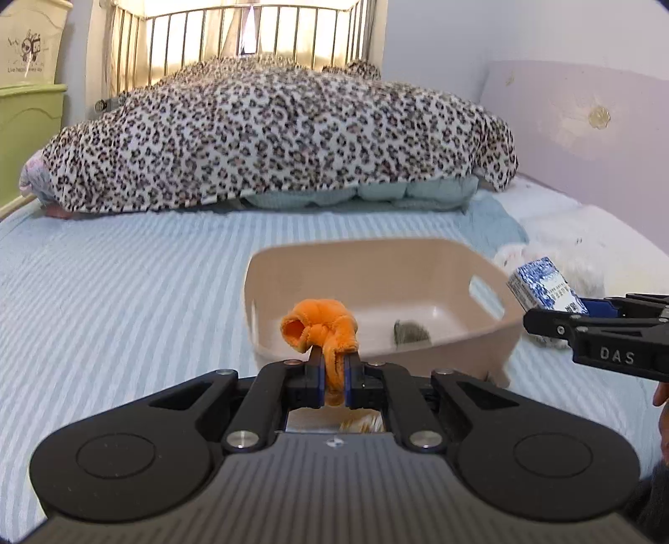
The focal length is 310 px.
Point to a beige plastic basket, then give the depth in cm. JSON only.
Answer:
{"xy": [481, 335], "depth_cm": 24.1}

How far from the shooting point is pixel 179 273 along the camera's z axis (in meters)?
0.484

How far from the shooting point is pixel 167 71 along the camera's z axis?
4.752ft

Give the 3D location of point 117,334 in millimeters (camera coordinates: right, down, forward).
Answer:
(-293, 84, 340)

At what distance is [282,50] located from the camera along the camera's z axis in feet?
5.099

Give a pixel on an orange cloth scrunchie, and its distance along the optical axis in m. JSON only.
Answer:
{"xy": [320, 327], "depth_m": 0.138}

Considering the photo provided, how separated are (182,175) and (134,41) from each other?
5.007ft

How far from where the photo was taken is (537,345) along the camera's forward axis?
38.9cm

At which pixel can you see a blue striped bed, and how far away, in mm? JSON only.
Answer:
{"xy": [126, 293], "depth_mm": 414}

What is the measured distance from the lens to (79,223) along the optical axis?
627 mm

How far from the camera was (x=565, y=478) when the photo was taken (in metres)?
0.037

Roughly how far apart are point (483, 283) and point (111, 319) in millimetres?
524

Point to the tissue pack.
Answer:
(544, 287)

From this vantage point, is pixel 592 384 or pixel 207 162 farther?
pixel 207 162

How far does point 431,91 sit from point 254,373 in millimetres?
823

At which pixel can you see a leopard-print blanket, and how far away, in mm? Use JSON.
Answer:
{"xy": [272, 134], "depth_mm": 663}

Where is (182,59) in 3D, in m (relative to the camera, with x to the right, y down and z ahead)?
(-0.952, -1.320, 1.429)

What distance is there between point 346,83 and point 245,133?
12.48 inches

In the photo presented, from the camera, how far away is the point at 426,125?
0.720 m

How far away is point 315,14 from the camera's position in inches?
56.86

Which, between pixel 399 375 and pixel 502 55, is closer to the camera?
pixel 399 375

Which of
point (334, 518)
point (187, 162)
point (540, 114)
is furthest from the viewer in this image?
point (540, 114)
